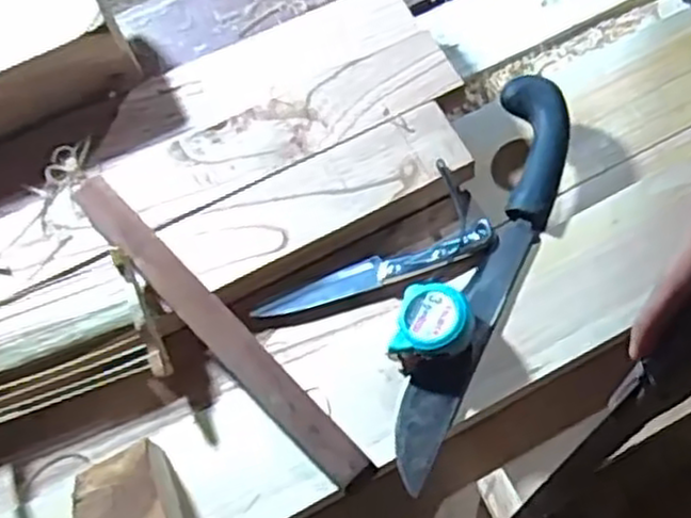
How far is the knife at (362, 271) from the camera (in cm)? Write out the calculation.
Edges: (250, 317), (493, 231)
Actual size across the line of sight ≈ 20.8 cm
Size in pixels = sqrt((493 - 250)^2 + (317 - 231)^2) = 258 px
Focal length ≈ 780 px
Distance from the camera = focal length * actual size / size in pixels = 780 * 20.8 / 258 = 62.9 cm
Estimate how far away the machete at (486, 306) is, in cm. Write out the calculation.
Edges: (565, 100), (396, 454)
Actual size across the line of sight ≈ 31.1 cm
Size in pixels = sqrt((565 - 396)^2 + (454 - 100)^2) = 392 px
Distance from the camera = focal length * actual size / size in pixels = 780 * 31.1 / 392 = 61.9 cm
